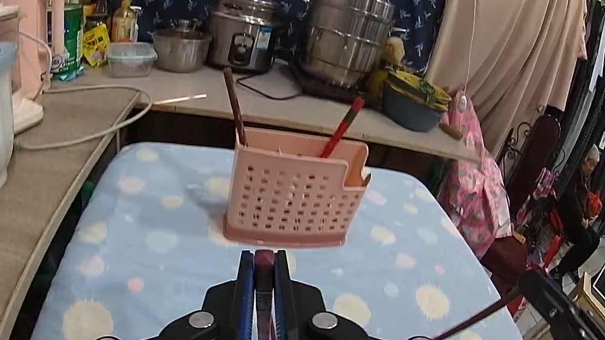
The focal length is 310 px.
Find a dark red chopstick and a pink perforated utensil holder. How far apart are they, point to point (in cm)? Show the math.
Dark red chopstick: pixel (357, 105), depth ≈ 41.1 cm
Pink perforated utensil holder: pixel (289, 197), depth ≈ 39.9 cm
Difference across the image ≈ 15.8 cm
Depth difference = 41.1 - 39.9 = 1.2 cm
Total distance = sqrt(difference across the image^2 + depth difference^2) = sqrt(15.8^2 + 1.2^2) = 15.8 cm
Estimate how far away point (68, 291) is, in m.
0.300
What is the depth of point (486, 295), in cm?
40.6
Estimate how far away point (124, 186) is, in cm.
47.8
